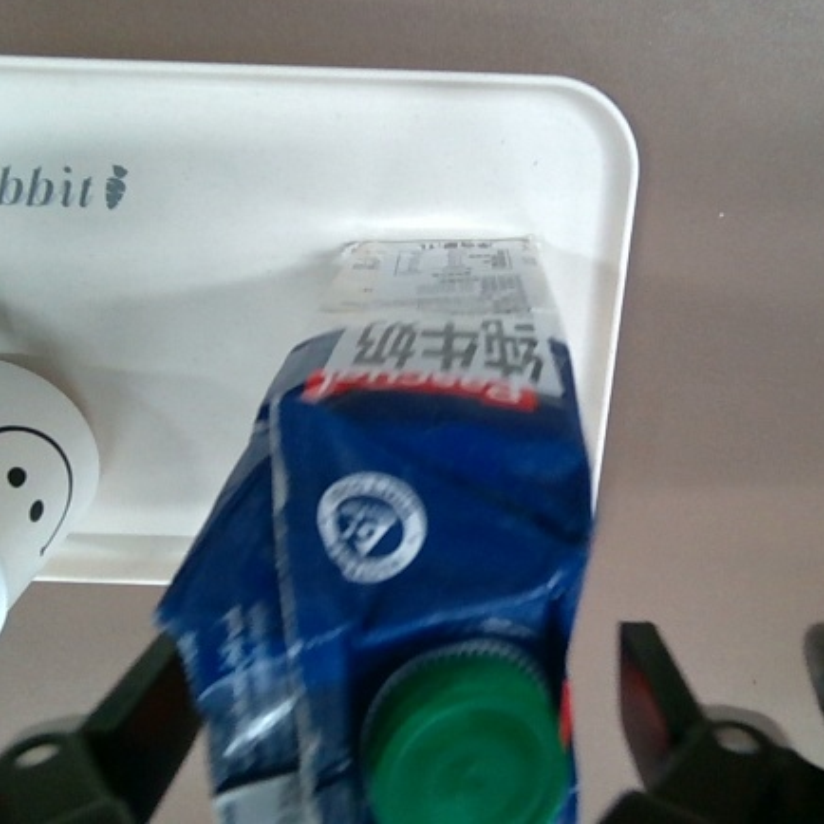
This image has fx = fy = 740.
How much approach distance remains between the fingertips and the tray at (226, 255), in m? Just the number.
0.131
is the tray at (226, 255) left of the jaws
Yes.
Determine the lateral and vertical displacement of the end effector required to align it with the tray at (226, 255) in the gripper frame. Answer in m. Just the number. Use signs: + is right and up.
(-0.077, 0.090)
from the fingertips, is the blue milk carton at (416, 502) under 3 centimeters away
No.
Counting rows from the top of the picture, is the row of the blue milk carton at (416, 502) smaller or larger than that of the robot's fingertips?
Smaller.
